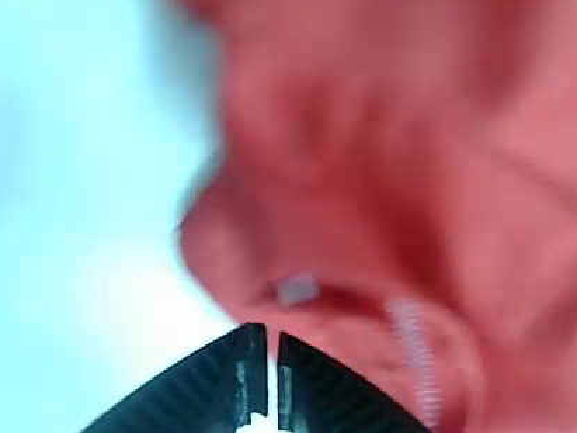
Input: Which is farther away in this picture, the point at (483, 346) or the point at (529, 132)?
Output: the point at (483, 346)
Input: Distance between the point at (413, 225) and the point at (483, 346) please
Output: 38 mm
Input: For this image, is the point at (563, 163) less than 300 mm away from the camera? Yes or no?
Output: yes
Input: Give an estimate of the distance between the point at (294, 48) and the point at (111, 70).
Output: 38 mm
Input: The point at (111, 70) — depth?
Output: 134 mm
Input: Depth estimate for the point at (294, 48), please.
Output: 129 mm
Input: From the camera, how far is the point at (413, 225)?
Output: 143 mm
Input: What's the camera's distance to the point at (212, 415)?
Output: 106 mm
